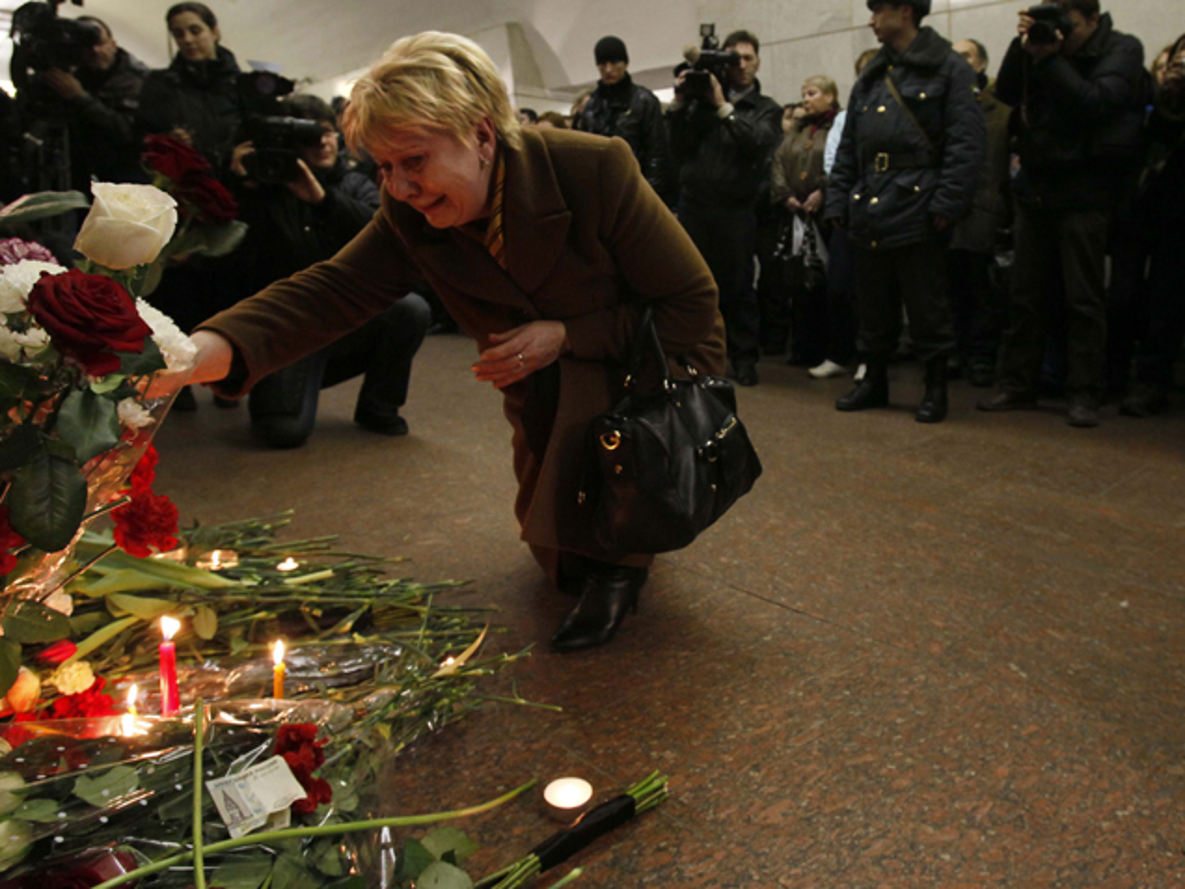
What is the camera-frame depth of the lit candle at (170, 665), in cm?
142.3
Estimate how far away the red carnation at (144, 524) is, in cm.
131.1
